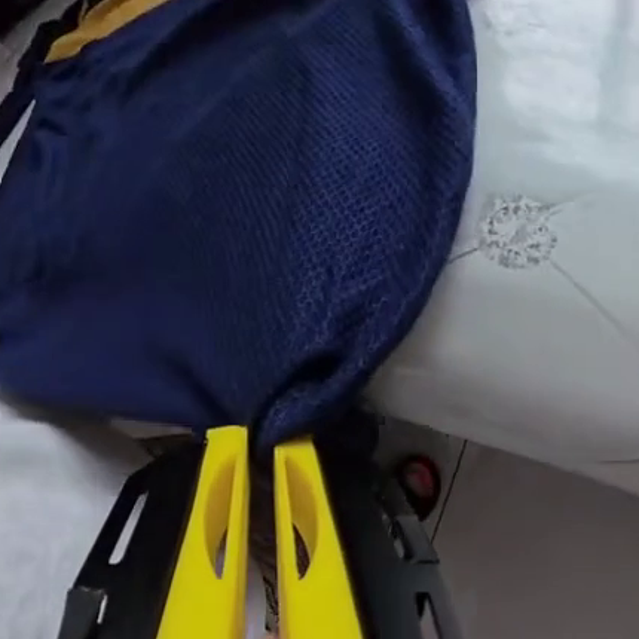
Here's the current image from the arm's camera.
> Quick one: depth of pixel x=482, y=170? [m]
0.230 meters
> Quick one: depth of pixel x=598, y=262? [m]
0.196 meters
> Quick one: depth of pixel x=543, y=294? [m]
0.202 meters
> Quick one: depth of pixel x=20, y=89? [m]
0.566 meters
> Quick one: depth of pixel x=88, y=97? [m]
0.405 meters
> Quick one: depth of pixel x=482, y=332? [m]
0.208 meters
